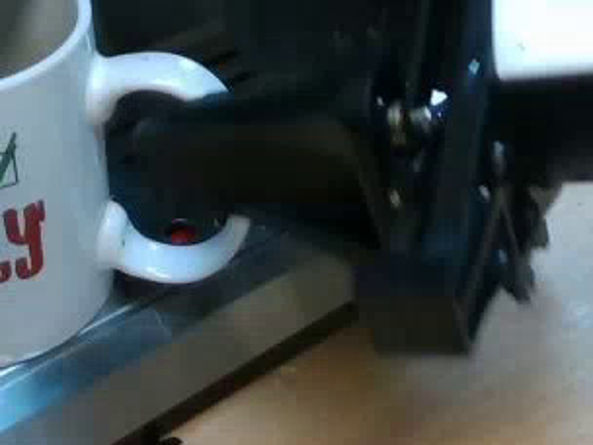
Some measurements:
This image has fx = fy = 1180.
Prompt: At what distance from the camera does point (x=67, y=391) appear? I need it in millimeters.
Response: 344 millimeters

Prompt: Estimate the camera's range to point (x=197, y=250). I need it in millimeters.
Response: 360 millimeters

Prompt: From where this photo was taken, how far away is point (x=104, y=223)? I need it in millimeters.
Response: 345 millimeters

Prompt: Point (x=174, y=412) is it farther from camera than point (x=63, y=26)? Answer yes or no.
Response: Yes

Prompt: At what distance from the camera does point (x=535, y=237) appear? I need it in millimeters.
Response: 259 millimeters

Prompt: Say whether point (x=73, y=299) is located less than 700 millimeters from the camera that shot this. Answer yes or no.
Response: Yes

